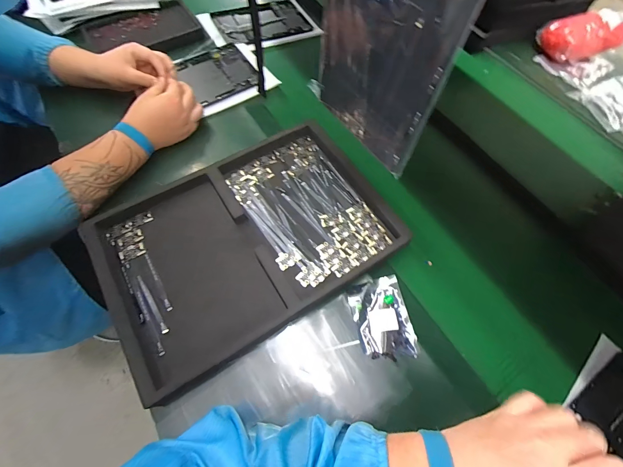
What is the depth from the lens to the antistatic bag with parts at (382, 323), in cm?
44.2
